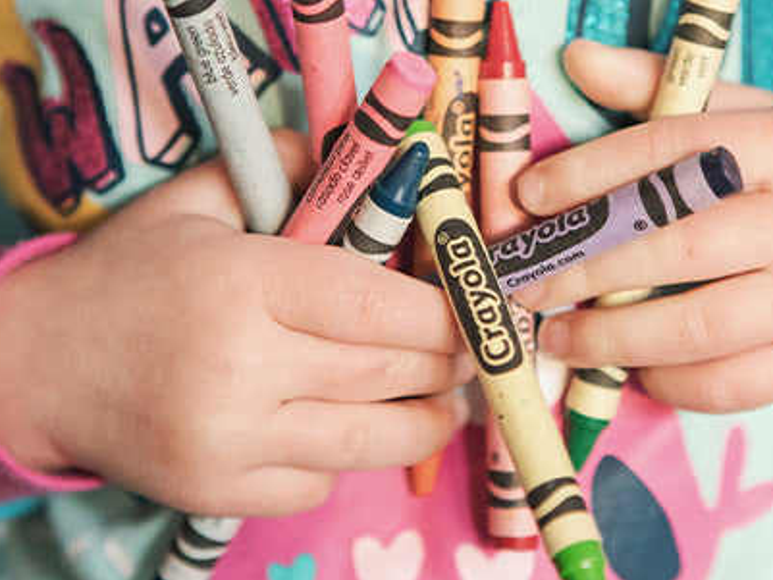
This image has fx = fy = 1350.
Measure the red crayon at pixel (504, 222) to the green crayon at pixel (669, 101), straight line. 3.5 centimetres
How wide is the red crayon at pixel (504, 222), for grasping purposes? 0.7 centimetres
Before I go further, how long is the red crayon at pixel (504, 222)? 9.1 centimetres
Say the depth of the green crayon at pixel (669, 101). 22.8 centimetres
